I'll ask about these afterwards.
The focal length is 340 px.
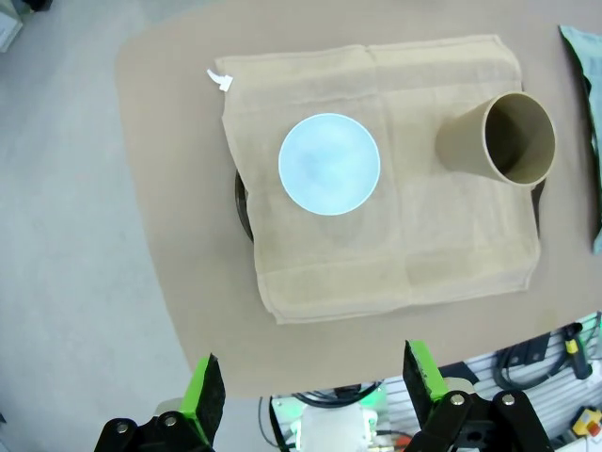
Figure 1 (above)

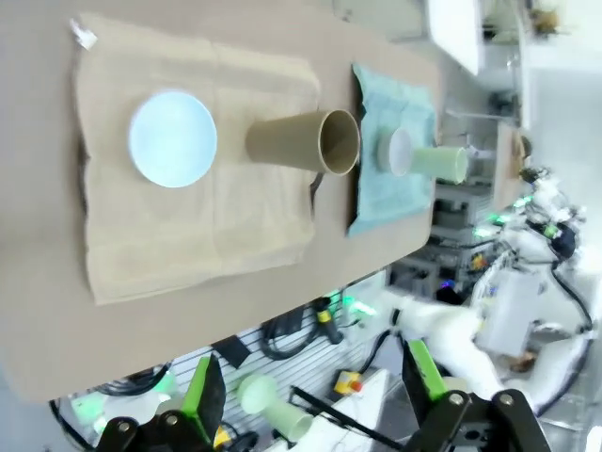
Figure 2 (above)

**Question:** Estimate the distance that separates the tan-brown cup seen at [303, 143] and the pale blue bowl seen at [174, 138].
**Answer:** Estimated: 159mm.

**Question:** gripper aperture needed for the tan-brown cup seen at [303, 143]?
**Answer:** Close to 71mm.

